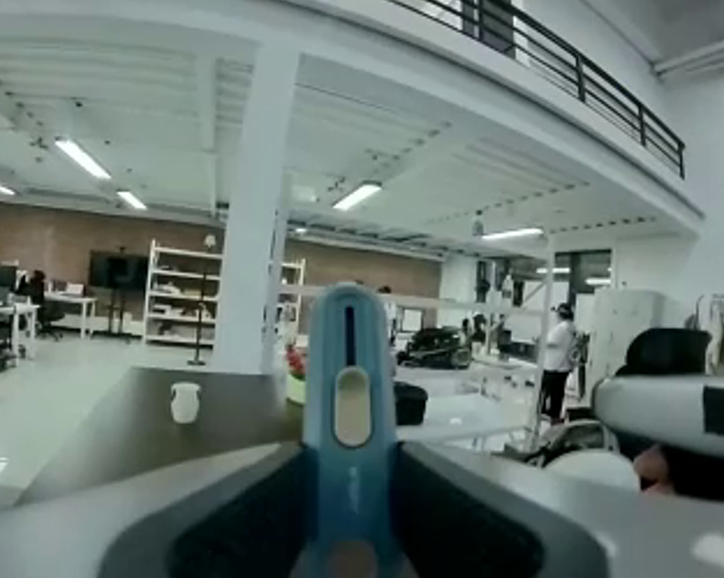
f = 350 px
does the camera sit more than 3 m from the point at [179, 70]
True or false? false
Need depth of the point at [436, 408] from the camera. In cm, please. roughly 253.0 cm
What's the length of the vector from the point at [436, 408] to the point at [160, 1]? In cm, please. roughly 303.6 cm
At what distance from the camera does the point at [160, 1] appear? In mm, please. roughly 1250 mm
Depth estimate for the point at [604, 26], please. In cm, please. roughly 324.8 cm
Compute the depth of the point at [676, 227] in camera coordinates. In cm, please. roughly 370.2 cm
